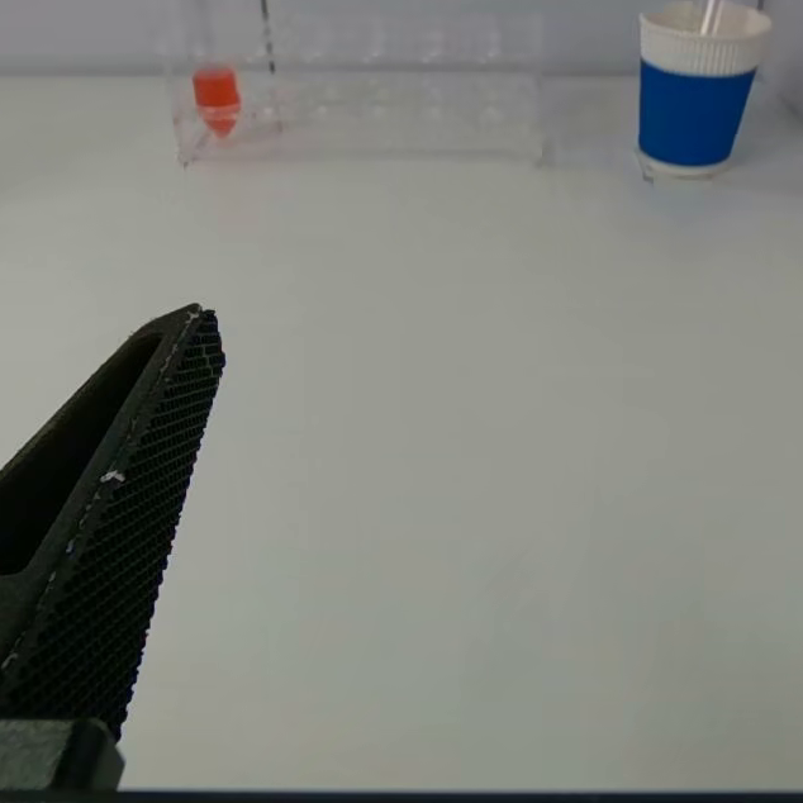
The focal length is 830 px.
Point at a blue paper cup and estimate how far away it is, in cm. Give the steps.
Position in the image: (699, 66)
Endpoints: (703, 175), (705, 36)
Apparent size = sqrt((705 - 703)^2 + (175 - 36)^2) = 139 px
Actual size ≈ 8.6 cm
Distance from the camera = focal length * actual size / apparent size = 830 * 8.6 / 139 = 51.4 cm
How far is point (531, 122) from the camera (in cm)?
54.9
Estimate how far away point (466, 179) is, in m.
0.515
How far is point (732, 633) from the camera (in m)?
0.255
